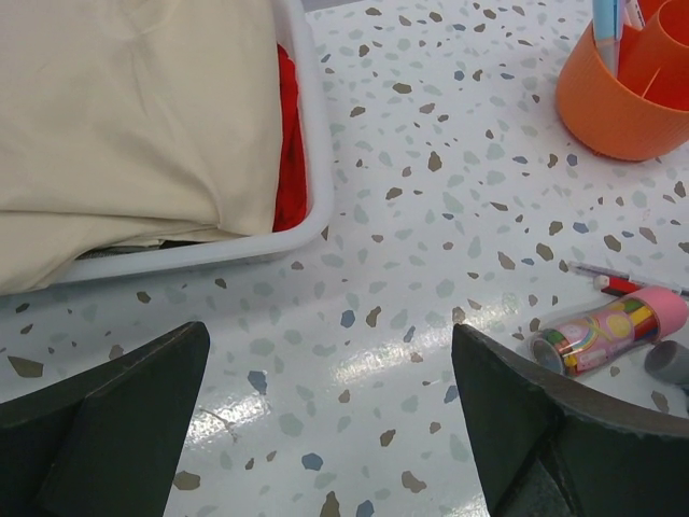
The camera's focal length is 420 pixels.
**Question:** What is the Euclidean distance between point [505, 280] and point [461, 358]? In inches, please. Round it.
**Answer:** 11 inches.

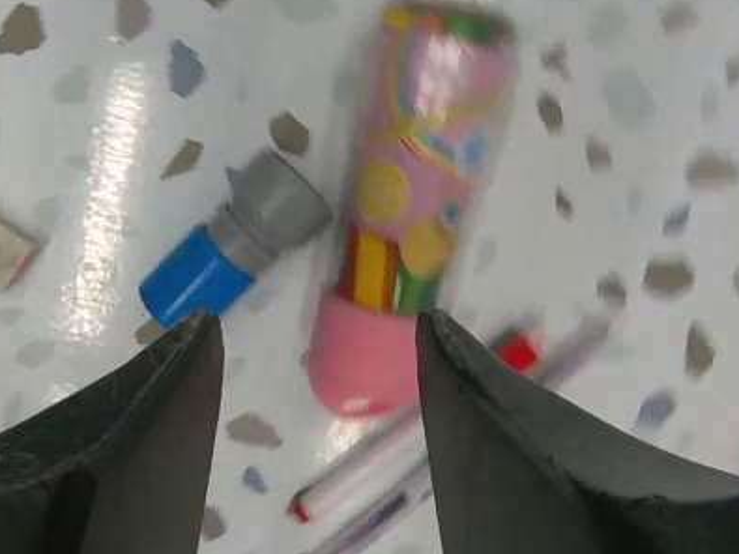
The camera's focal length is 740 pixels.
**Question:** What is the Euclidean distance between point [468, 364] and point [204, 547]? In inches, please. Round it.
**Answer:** 8 inches.

